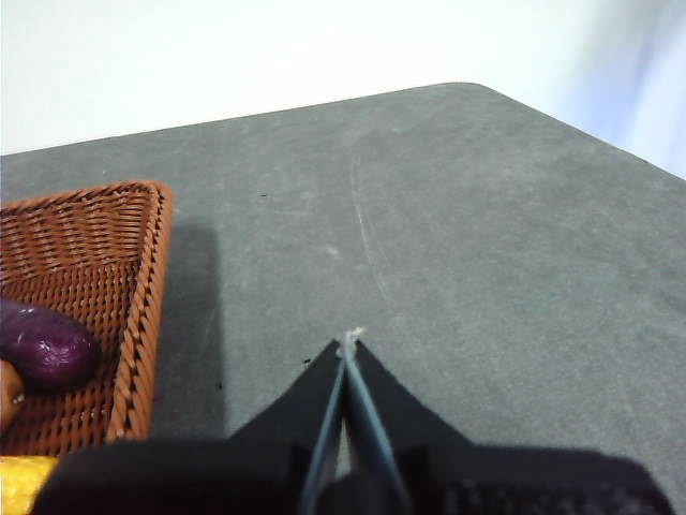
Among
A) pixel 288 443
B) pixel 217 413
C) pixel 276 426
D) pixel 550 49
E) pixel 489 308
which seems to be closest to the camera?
pixel 288 443

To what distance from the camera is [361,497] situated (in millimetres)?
69

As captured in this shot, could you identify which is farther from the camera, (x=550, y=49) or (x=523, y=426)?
(x=550, y=49)

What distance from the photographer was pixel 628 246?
0.366 metres

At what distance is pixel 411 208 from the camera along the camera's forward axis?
1.448 feet

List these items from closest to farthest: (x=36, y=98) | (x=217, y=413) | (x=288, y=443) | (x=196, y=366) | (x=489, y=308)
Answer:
(x=288, y=443) < (x=217, y=413) < (x=196, y=366) < (x=489, y=308) < (x=36, y=98)

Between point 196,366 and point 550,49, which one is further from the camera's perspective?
point 550,49

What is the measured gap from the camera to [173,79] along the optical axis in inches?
26.08

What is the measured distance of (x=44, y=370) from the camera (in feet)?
0.826

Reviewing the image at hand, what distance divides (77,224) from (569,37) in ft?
2.548

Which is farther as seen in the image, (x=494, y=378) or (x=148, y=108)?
(x=148, y=108)

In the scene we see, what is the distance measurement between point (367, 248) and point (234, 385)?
160 millimetres

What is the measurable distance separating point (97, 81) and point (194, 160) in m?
0.192

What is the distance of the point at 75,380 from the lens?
26.2 centimetres

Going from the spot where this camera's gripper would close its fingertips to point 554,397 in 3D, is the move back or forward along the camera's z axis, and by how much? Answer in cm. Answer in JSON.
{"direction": "forward", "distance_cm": 12.5}

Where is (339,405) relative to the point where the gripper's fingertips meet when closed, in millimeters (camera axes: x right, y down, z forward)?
(-3, 7, -27)

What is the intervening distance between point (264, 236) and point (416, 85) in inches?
18.09

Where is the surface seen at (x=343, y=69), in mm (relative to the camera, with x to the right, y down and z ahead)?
(-12, -277, 719)

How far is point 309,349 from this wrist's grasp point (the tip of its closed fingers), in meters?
0.174

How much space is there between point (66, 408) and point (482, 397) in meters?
0.226

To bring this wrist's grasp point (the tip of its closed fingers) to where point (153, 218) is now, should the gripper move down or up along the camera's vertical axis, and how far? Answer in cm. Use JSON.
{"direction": "up", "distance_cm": 5.2}

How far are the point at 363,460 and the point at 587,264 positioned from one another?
303 millimetres

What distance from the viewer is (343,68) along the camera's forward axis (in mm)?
718

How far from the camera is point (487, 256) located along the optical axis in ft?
1.214

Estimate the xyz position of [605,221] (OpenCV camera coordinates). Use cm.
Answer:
(20.7, -2.8, 39.7)

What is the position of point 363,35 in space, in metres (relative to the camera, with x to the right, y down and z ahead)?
(0.018, -0.317, 0.700)

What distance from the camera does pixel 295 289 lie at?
1.167ft
